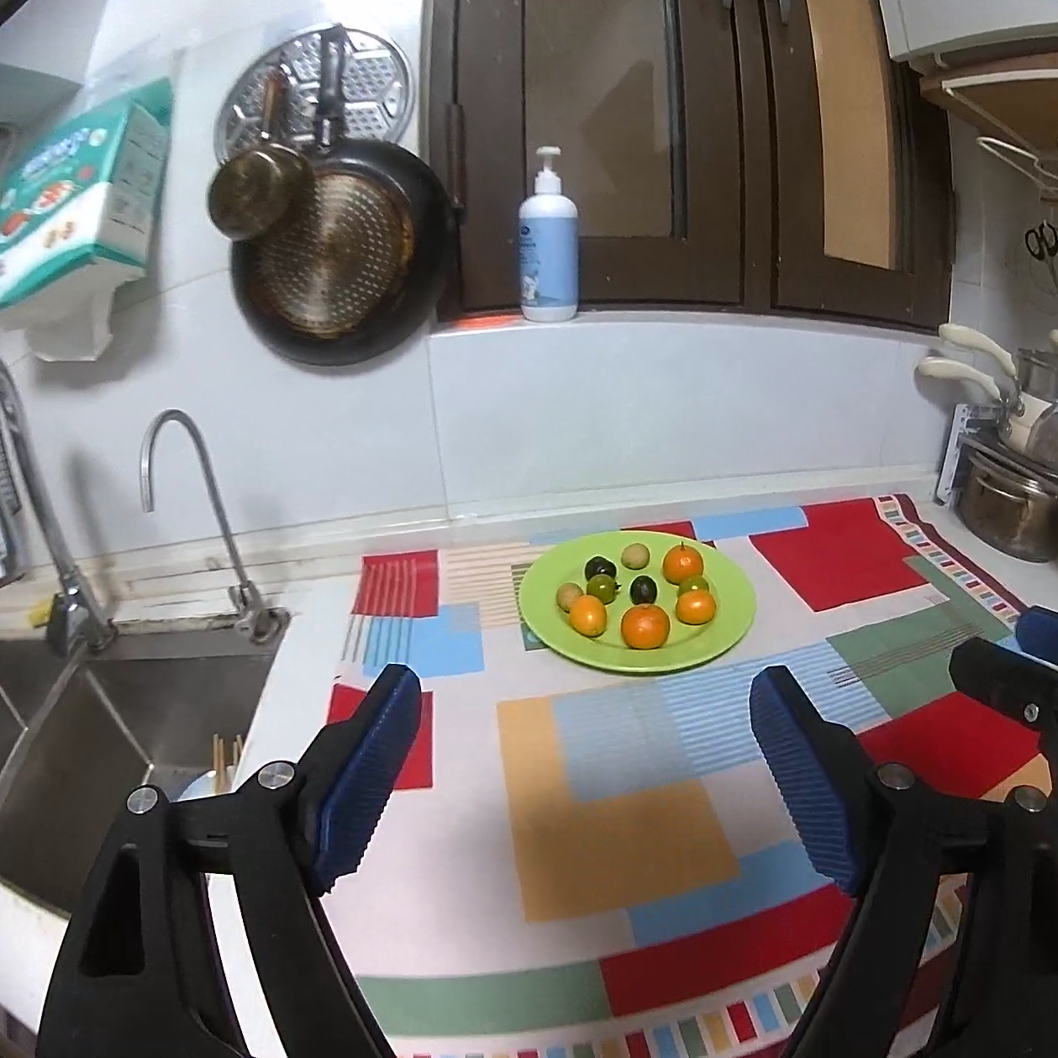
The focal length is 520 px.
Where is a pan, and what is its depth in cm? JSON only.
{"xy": [340, 269], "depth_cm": 37.3}
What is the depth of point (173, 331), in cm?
38.2
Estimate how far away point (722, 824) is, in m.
0.278
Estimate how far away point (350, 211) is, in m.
0.348
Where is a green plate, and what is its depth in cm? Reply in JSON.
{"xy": [721, 641], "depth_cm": 41.3}
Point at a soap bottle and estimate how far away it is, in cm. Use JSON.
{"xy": [548, 252], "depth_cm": 44.9}
